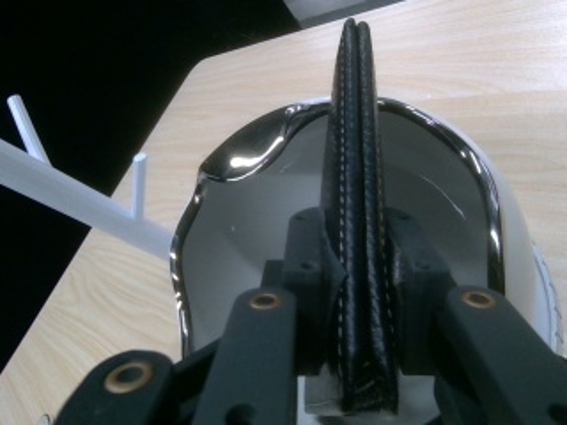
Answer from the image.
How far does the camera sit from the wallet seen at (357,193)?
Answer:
0.09 m
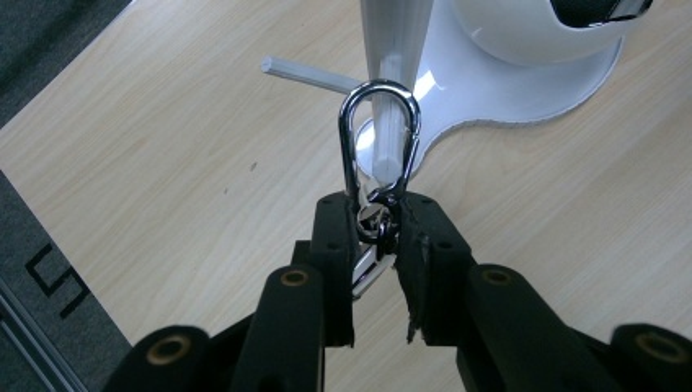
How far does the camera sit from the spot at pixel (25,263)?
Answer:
1.20 m
